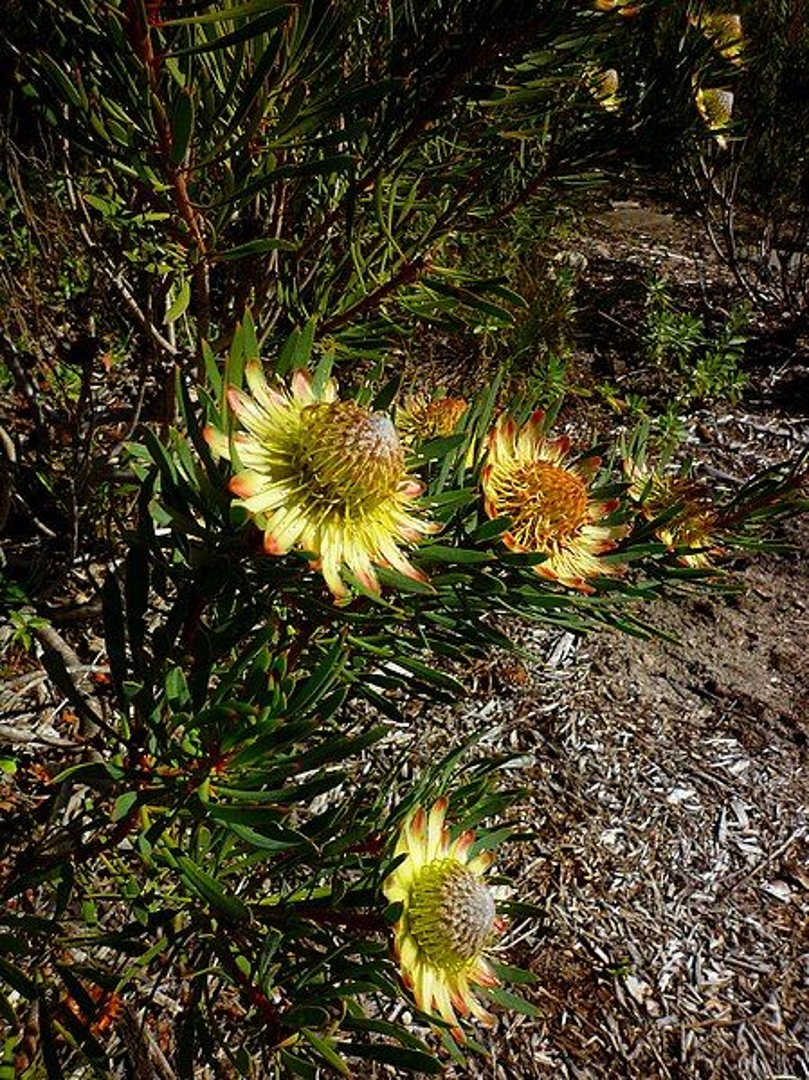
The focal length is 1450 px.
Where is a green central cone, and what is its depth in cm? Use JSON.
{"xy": [451, 913], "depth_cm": 67.9}
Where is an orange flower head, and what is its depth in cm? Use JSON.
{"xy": [548, 503], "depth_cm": 69.9}
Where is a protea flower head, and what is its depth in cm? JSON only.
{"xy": [323, 478], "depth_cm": 60.6}
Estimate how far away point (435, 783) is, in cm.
74.6
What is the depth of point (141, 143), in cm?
66.3
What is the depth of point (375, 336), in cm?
87.1
